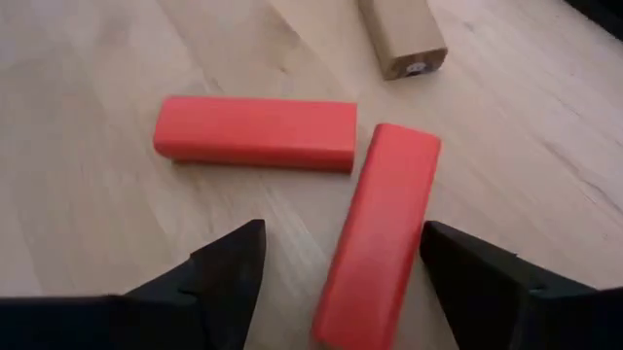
* **sensor-to-spot at pixel (598, 123) distance:** 123 millimetres
* **sensor-to-spot at pixel (17, 71) distance:** 155 millimetres
* **sensor-to-spot at pixel (50, 257) distance:** 120 millimetres
* **sensor-to-spot at pixel (437, 14) distance:** 149 millimetres
* **sensor-to-spot at pixel (239, 223) distance:** 120 millimetres
* **sensor-to-spot at pixel (512, 277) distance:** 65 millimetres
